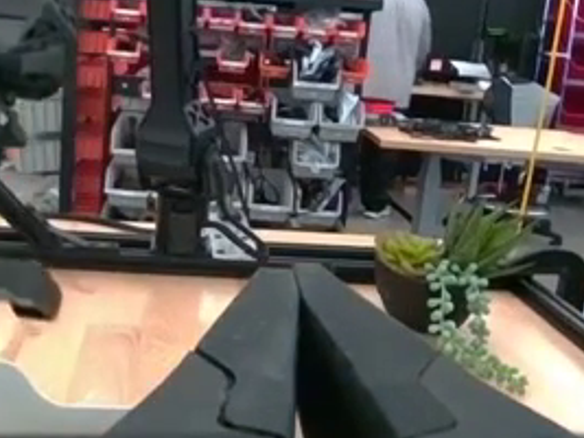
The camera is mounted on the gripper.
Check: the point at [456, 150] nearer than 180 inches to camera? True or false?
True.
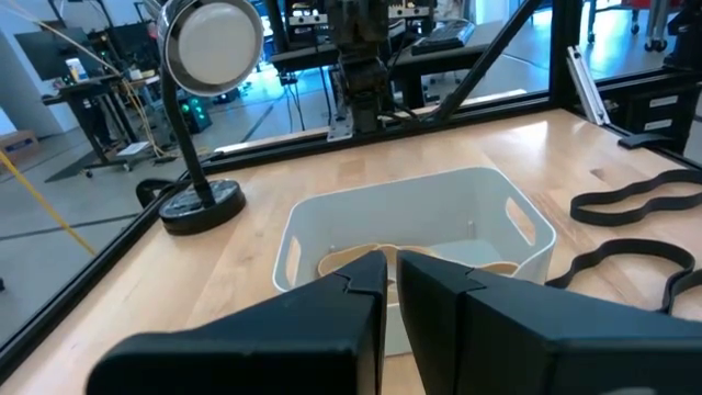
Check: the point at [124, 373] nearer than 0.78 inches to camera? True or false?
False.
